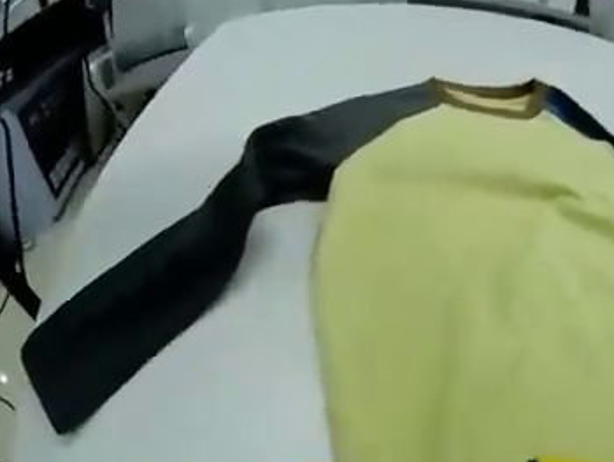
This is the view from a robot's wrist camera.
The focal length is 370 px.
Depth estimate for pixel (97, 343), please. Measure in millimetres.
191 millimetres
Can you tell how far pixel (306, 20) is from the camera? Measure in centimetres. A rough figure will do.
76 centimetres
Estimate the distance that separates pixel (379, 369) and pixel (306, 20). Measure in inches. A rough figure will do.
32 inches
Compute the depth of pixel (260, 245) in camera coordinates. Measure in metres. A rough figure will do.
0.23 metres
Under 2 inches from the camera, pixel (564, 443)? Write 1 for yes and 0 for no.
0
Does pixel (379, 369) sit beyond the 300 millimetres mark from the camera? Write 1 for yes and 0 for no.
0
